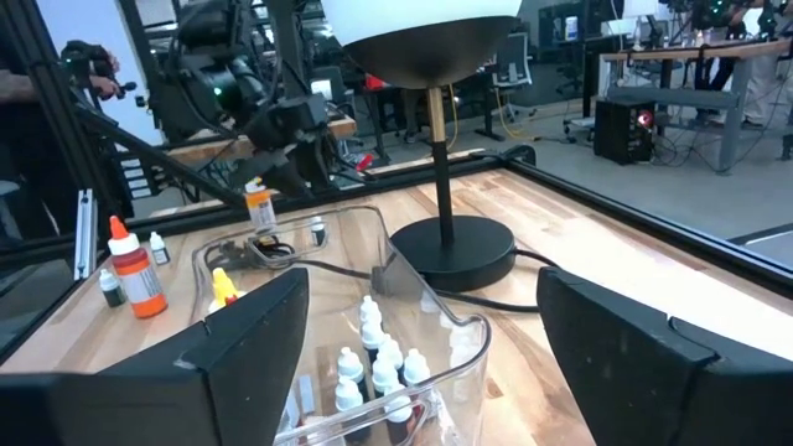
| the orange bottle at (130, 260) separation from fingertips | 447 mm |
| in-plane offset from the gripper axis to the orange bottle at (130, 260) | left: 302 mm and down: 135 mm |
